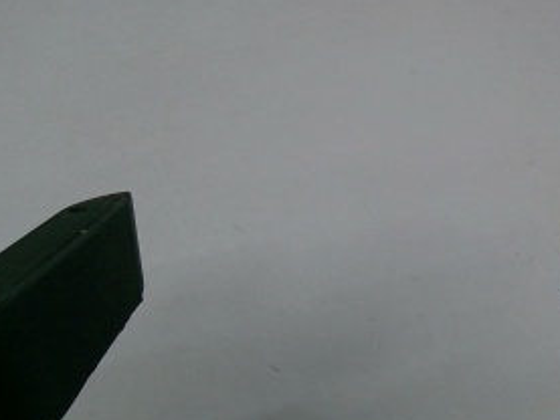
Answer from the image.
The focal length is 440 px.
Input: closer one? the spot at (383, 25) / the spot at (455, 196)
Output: the spot at (455, 196)
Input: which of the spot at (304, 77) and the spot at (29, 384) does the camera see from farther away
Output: the spot at (304, 77)
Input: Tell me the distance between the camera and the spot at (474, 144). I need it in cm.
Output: 19.7 centimetres
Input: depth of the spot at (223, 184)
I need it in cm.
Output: 18.2 centimetres
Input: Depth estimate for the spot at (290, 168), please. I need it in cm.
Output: 18.7 centimetres
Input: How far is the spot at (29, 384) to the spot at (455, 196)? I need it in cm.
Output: 16.0 centimetres
